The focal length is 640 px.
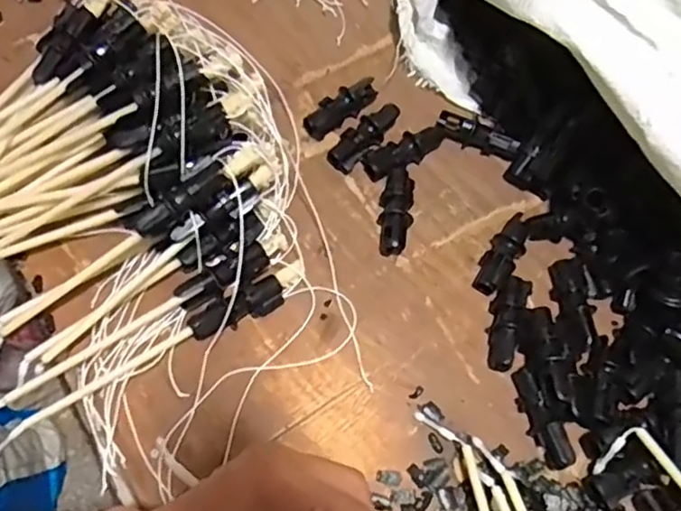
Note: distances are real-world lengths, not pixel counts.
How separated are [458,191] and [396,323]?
123 millimetres

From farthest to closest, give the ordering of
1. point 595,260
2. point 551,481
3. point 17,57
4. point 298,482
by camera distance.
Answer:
point 17,57
point 595,260
point 551,481
point 298,482

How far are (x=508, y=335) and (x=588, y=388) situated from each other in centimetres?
6.2

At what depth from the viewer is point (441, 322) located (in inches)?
18.12

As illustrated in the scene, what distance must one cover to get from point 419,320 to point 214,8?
0.32 m

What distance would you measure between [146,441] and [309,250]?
0.557ft

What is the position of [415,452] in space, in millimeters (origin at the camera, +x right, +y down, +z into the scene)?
(50, 130, 424)

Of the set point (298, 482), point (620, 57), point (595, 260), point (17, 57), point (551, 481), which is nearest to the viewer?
point (298, 482)

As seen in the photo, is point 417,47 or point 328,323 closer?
point 328,323

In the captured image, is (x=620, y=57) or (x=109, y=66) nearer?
(x=620, y=57)

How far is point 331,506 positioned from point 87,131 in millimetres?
306

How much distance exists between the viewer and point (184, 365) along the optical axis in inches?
16.95

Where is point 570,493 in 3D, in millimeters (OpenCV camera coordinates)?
(149, 155, 419)

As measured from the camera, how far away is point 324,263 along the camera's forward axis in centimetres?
47.1

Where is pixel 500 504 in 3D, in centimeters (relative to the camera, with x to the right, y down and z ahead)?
(9.7, 15.1, 39.1)

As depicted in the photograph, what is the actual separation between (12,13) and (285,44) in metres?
0.23

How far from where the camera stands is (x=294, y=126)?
510 mm

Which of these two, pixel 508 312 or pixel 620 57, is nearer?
pixel 620 57

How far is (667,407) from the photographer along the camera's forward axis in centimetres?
42.5

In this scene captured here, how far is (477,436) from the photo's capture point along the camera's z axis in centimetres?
43.3

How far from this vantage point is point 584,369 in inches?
17.78

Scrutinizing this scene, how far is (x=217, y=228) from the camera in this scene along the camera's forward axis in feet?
1.47

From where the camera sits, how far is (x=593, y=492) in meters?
0.41
